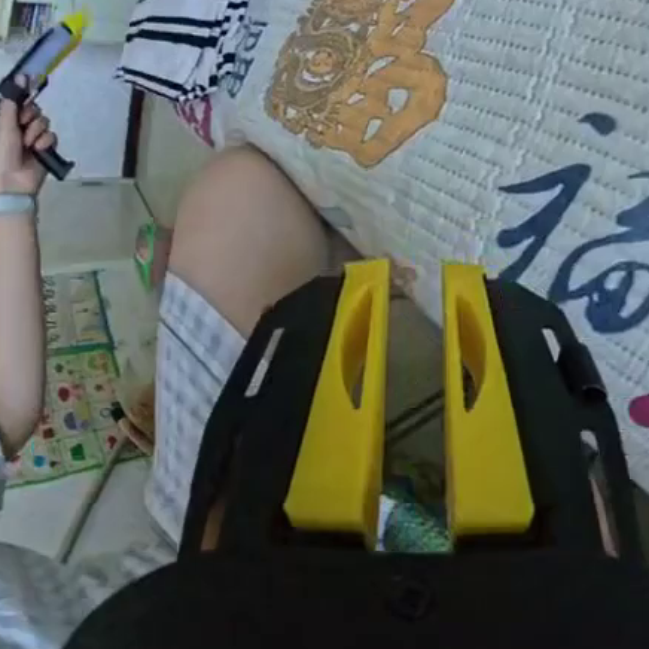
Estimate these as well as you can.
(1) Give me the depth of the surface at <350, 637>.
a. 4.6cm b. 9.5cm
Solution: a
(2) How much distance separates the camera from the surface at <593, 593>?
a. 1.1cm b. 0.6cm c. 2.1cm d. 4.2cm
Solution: d
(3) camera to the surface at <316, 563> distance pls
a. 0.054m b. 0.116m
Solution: a
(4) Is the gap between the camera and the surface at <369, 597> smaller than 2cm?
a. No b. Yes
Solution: a
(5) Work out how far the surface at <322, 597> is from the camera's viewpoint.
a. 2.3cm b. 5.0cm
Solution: b
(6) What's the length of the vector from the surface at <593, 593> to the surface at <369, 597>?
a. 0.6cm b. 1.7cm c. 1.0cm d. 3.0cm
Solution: d
